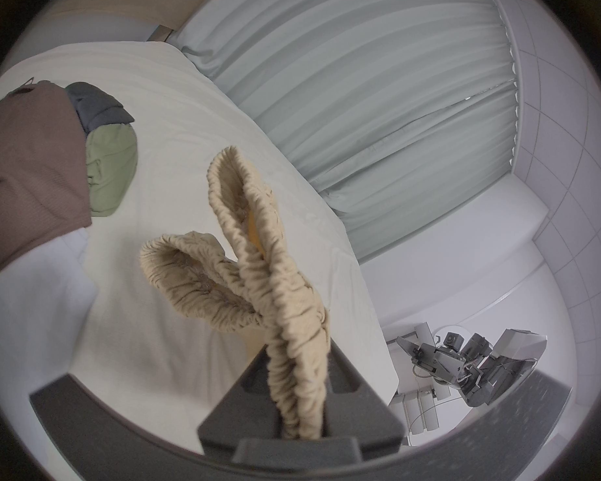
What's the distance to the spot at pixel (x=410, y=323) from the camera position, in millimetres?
1947
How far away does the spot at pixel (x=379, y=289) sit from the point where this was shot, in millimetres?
1978
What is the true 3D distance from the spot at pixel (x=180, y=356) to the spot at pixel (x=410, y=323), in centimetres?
265.6
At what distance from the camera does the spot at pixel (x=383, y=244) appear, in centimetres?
198.4
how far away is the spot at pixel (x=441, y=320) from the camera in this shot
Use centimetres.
172.8
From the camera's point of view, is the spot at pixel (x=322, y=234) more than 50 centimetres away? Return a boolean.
True
